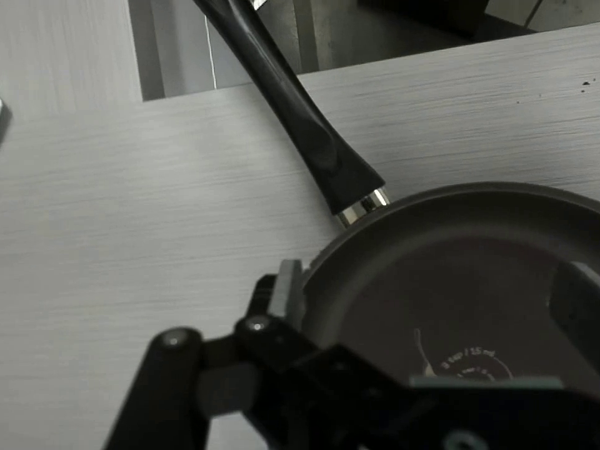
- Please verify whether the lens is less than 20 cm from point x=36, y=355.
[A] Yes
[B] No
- B
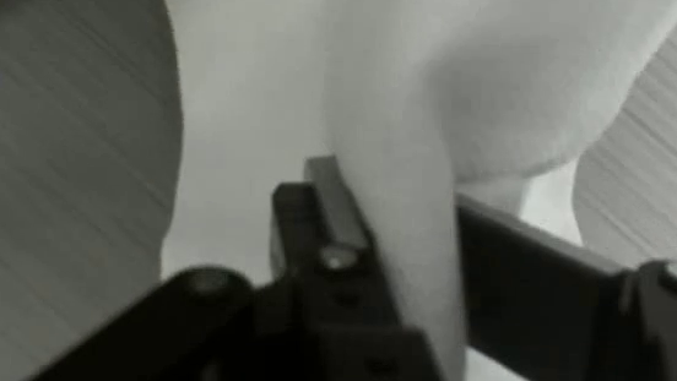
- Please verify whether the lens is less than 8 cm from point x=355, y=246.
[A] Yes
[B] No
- B
